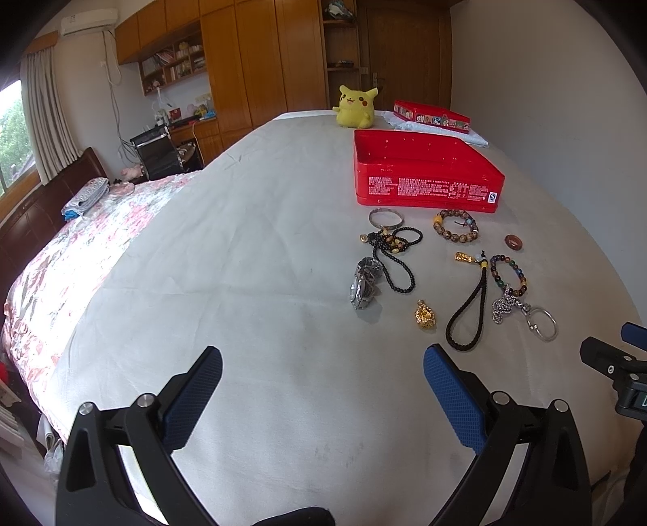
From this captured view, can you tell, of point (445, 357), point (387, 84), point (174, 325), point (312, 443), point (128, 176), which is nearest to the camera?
point (445, 357)

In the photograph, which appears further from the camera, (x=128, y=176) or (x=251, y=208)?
(x=128, y=176)

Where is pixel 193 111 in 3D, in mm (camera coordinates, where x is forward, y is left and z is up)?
(2318, 1657, 2079)

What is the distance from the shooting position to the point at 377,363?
19.3cm

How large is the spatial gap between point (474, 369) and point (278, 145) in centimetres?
69.3

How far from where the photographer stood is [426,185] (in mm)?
329

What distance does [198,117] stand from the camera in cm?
214.3

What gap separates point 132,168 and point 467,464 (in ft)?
9.999

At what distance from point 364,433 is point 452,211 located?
1.076 feet

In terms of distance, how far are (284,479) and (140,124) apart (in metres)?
3.465

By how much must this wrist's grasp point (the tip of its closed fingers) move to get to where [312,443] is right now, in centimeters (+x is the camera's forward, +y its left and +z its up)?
(2.0, 0.8, -8.8)

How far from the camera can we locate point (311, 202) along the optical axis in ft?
1.248

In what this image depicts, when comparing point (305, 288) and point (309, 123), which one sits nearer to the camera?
point (305, 288)

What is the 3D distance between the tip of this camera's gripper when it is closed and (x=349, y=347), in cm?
8.4

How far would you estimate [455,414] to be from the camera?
70 mm

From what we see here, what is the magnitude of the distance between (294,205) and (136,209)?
4.866 ft

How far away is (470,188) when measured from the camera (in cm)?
32.0

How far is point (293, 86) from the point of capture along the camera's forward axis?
1724mm

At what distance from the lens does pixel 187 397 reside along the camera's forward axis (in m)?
0.070

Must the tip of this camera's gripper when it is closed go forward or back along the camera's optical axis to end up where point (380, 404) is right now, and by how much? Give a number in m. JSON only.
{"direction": "forward", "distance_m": 0.038}

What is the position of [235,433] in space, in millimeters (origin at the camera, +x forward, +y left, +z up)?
(156, 69, -123)

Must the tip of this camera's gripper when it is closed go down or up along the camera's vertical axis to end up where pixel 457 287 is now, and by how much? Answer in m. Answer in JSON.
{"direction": "up", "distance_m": 0.022}

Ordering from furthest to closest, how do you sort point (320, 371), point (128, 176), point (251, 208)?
point (128, 176) → point (251, 208) → point (320, 371)

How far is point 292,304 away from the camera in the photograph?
24.4cm

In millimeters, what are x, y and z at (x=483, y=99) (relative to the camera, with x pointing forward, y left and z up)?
(1329, -1318, 1448)

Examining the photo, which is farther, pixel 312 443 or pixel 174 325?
pixel 174 325

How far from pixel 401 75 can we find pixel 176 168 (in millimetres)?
2500
